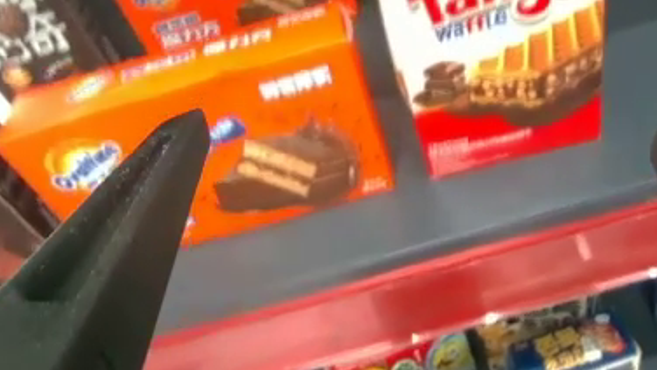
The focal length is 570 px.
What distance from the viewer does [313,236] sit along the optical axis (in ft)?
1.038

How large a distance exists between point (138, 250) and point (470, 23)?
0.201m

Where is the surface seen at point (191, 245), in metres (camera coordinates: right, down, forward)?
(-0.078, 0.035, 0.341)

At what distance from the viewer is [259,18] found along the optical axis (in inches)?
18.50

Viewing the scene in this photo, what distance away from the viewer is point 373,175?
31.4cm

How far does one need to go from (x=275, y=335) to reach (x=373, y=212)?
0.082m

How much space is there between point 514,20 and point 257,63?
0.388 ft

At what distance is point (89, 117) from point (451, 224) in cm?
18.1

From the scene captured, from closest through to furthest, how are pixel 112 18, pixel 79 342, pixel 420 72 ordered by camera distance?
pixel 79 342
pixel 420 72
pixel 112 18

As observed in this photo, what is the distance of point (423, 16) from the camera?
0.248 meters

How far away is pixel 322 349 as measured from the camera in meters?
0.302

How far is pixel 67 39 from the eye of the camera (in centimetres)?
46.3

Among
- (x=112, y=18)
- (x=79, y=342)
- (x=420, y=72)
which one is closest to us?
(x=79, y=342)

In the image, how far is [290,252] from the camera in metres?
0.313

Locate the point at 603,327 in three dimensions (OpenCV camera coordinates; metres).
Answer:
(0.245, 0.127, 0.493)

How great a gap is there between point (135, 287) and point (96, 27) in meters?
0.442

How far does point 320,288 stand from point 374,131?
84 mm

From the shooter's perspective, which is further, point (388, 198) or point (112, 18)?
point (112, 18)

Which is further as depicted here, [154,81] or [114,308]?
[154,81]

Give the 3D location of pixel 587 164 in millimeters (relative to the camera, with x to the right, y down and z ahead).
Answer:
(138, -11, 294)

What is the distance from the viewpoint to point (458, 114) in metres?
0.287

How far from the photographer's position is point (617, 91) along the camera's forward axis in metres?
0.326

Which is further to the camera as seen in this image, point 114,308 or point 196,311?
point 196,311
